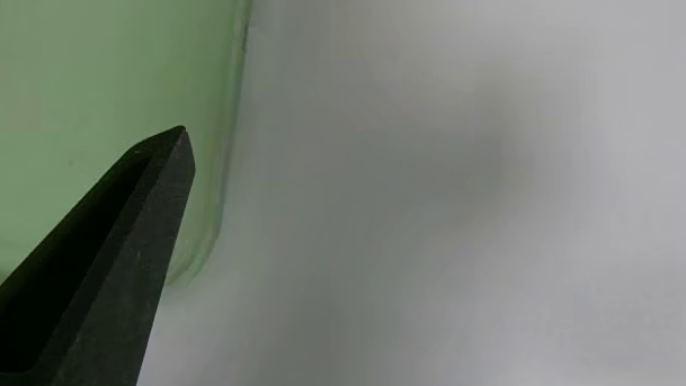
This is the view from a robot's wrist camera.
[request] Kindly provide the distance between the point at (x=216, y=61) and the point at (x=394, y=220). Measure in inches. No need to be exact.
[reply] 4 in
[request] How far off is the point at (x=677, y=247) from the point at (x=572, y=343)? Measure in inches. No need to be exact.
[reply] 2 in
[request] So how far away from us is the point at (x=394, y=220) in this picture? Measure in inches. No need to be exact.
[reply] 11 in
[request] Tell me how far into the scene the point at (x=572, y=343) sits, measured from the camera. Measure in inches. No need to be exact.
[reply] 10 in
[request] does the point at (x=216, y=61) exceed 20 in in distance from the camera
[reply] nope
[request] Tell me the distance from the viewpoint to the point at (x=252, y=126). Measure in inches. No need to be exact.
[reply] 11 in
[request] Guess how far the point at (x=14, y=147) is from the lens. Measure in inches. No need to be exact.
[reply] 12 in
